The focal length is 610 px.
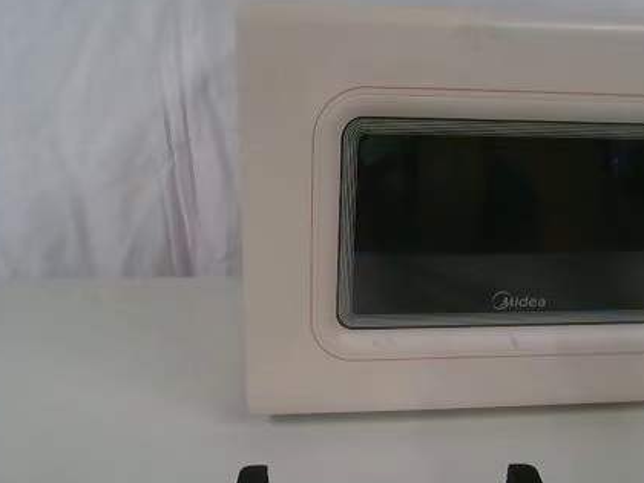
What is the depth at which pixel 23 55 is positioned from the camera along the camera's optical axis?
2.072ft

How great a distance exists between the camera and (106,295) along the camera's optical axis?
23.54 inches

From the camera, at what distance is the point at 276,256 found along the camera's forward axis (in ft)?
1.124

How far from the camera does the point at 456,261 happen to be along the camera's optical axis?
361mm

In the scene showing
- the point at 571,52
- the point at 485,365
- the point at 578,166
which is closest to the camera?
the point at 571,52

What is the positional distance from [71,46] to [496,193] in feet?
1.582

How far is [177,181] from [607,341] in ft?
1.547

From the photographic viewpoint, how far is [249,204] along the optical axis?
13.01 inches

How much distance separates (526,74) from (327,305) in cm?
16.8

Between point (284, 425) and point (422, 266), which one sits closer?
point (422, 266)

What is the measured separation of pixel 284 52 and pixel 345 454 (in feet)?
0.774

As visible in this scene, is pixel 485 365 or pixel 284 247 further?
pixel 485 365

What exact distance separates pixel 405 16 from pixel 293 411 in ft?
0.787

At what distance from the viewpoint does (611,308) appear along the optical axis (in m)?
0.380

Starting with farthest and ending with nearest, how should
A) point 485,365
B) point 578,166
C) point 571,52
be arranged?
point 485,365 → point 578,166 → point 571,52

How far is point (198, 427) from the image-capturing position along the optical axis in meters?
0.401

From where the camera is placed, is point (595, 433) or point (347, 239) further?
point (595, 433)

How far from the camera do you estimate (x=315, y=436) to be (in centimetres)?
38.8

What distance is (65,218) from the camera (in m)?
0.681

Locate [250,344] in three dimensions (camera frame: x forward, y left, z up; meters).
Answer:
(0.360, 0.042, -0.061)

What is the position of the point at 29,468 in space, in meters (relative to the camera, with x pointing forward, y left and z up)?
(0.366, 0.176, -0.137)

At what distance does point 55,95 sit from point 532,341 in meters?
0.530

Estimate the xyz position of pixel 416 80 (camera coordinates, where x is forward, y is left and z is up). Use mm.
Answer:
(314, -48, 82)
